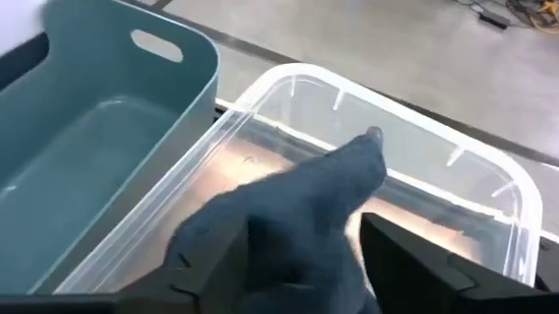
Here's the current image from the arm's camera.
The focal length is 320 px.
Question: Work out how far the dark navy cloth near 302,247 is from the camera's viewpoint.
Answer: ~10cm.

